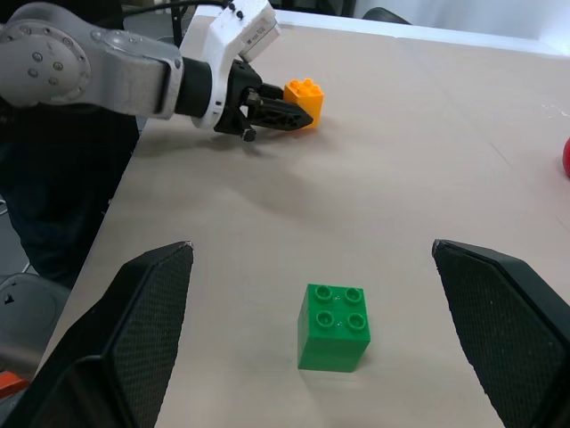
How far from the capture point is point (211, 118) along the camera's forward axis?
29.9 cm

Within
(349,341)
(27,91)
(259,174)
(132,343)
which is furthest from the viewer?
(259,174)

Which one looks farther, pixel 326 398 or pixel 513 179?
pixel 513 179

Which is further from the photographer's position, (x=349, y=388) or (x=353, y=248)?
(x=353, y=248)

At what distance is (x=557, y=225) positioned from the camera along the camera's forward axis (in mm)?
316

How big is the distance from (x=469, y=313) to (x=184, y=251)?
0.07 m

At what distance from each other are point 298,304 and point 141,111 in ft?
0.61

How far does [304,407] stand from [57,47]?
0.839 feet

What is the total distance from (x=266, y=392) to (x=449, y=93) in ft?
1.61

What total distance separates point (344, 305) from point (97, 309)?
0.447 ft

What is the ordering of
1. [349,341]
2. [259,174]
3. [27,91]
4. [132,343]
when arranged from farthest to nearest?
[259,174] → [27,91] → [349,341] → [132,343]

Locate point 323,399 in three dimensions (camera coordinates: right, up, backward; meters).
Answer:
(0.022, -0.095, -0.181)

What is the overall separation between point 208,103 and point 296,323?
0.625ft

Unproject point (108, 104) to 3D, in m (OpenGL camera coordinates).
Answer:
(-0.125, 0.079, -0.255)

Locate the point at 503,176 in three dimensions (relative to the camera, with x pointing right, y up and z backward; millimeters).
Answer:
(230, 38, -364)

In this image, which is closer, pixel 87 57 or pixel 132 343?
pixel 132 343

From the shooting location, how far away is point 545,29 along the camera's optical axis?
0.80 metres

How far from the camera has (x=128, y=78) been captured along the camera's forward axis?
0.25 metres

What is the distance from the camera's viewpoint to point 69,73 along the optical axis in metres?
0.23

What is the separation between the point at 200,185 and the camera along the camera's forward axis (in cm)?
29.1

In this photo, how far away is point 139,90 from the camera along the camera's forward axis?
0.26 metres

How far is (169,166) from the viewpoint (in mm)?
305

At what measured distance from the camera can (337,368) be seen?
0.621ft
